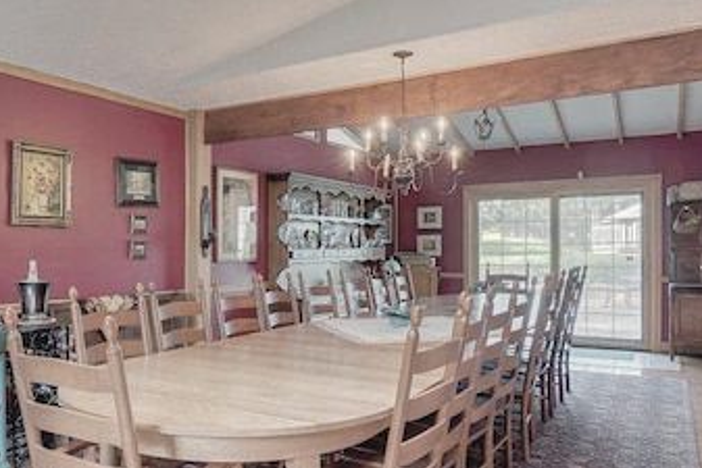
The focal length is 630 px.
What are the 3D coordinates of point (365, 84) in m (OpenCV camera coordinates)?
(0.08, -1.08, 4.68)

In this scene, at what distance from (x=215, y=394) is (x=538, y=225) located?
716 centimetres

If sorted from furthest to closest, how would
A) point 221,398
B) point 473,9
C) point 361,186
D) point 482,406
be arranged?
point 361,186 > point 473,9 > point 482,406 > point 221,398

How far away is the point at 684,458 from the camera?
3869 mm

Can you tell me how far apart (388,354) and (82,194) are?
8.84 feet

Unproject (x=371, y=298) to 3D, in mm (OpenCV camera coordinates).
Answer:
(142, 517, 5009)

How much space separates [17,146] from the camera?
3833mm

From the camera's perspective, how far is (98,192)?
4.48 metres

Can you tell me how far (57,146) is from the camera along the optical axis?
4133 millimetres

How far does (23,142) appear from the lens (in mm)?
3892

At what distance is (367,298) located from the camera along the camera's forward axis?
517 centimetres

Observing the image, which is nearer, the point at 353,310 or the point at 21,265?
the point at 21,265

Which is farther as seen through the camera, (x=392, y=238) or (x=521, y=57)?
(x=392, y=238)

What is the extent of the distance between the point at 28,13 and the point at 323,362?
8.16ft

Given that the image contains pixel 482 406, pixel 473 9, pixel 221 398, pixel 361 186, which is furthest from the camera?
pixel 361 186

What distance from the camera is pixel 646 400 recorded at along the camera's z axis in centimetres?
529

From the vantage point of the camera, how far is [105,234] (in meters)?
4.51

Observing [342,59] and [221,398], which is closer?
[221,398]

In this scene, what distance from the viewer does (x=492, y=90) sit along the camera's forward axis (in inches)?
169

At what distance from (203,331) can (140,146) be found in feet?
7.17

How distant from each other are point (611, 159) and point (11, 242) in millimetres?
6985

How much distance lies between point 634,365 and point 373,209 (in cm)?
347

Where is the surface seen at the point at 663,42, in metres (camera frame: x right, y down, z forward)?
(1.74, -1.07, 3.86)
